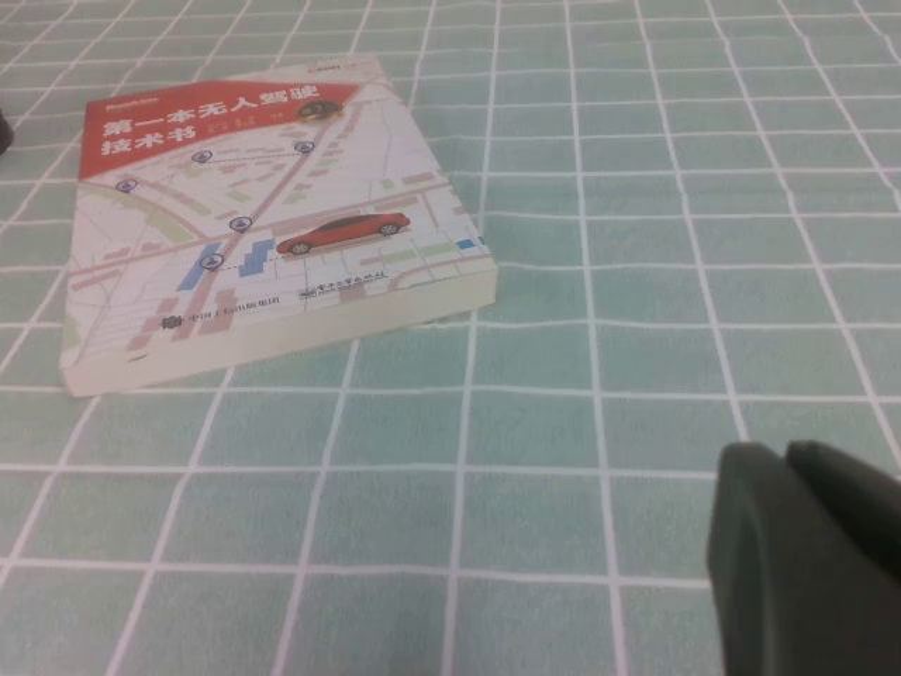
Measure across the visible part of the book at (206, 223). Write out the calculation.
Real span ~ 17.2 cm
Endpoints: (71, 255), (441, 170)
Span in pixels = sqrt((441 - 71)**2 + (255 - 170)**2) = 380 px
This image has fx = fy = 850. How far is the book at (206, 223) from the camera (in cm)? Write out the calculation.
Depth = focal length * real span / span in pixels = 850 * 17.2 / 380 = 38.5 cm
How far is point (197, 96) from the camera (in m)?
0.496
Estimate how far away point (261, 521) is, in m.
0.279
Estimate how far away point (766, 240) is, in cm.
37.5
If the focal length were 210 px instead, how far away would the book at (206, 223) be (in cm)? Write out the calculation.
Depth = focal length * real span / span in pixels = 210 * 17.2 / 380 = 9.5 cm
